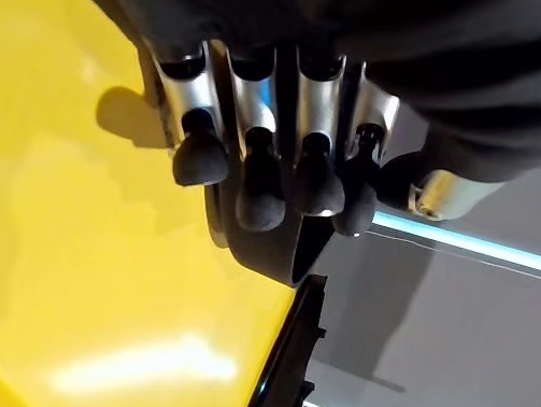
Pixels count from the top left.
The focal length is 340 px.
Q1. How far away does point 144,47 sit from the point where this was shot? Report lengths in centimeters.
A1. 11.9 cm

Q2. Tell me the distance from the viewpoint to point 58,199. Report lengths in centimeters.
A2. 10.8 cm

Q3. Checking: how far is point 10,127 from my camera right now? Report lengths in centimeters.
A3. 9.1 cm

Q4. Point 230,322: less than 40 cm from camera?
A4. yes

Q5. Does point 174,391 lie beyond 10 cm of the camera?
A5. yes

